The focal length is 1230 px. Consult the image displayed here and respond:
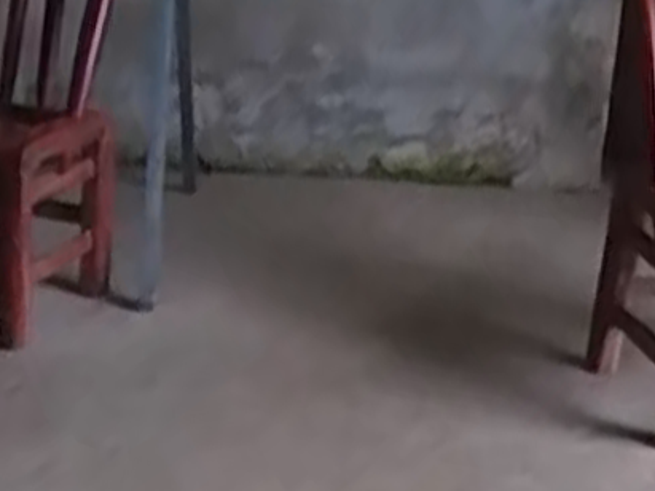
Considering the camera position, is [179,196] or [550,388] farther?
[179,196]

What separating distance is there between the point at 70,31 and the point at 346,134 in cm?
84.0

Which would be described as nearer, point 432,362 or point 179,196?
point 432,362

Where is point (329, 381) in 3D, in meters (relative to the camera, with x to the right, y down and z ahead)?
(0.002, 0.188, 1.705)

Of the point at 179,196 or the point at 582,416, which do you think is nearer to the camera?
the point at 582,416

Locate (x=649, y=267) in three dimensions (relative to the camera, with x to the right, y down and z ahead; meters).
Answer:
(0.437, 0.029, 1.660)

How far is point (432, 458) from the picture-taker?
148.7cm

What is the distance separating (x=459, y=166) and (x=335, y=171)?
9.90 inches

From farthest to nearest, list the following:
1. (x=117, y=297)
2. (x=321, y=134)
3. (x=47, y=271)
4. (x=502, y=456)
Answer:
(x=321, y=134) → (x=117, y=297) → (x=47, y=271) → (x=502, y=456)

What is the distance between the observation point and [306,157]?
2.260 metres

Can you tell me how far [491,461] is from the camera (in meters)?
1.497

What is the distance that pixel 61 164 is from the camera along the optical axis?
5.244 ft

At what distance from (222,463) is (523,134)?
1.209 meters

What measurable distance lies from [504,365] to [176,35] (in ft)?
2.107

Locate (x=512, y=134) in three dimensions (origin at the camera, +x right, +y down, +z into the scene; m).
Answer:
(0.360, -0.215, 2.373)

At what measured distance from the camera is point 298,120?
2160 mm

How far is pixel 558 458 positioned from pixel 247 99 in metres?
0.978

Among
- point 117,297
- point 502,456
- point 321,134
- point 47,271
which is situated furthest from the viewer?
point 321,134

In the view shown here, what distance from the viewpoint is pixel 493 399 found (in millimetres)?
1635

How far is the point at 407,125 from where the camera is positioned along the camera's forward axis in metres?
2.324

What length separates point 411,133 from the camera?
2338 millimetres

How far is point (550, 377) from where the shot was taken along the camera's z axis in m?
1.685

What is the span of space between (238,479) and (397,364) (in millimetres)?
444
